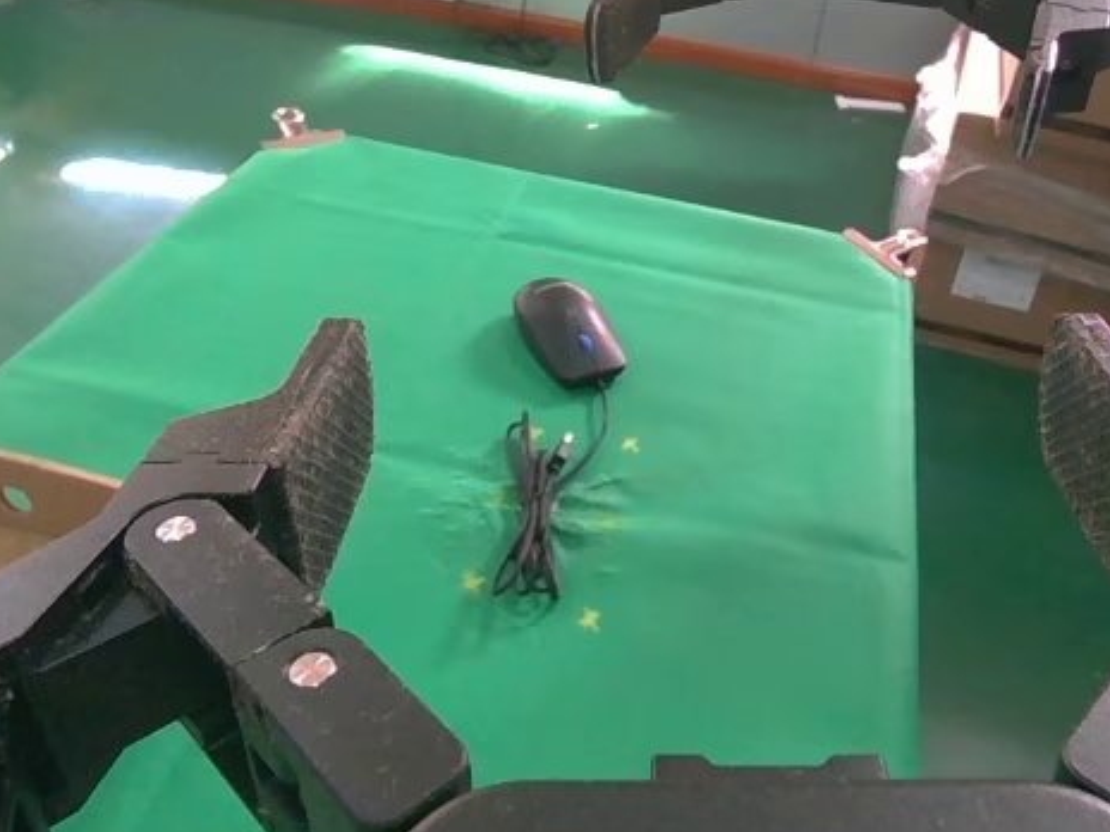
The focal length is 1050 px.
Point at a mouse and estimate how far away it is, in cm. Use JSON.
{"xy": [560, 316], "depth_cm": 73.4}
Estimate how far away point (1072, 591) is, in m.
1.571
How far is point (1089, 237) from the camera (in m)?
1.826
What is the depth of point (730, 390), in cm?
72.4
